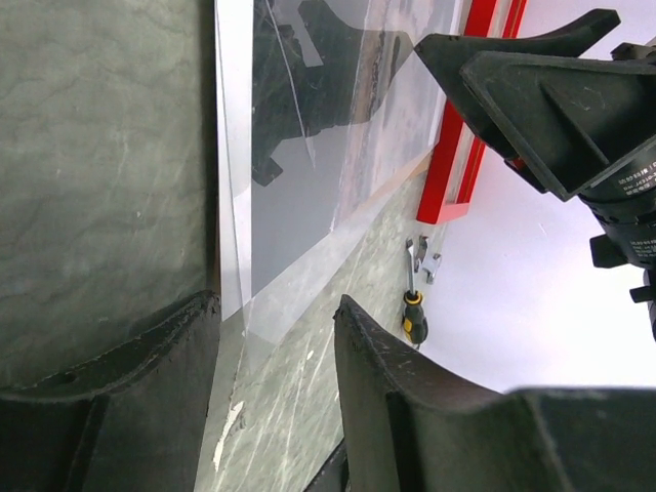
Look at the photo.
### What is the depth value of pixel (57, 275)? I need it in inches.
Roughly 3.6 in.

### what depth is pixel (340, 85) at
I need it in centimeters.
Roughly 19.0 cm.

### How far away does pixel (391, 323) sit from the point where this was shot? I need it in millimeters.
Roughly 486 mm.

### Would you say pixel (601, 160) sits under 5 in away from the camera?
No.

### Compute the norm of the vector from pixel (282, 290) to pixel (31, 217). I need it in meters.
Roughly 0.127 m.

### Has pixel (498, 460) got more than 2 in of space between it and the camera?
No.

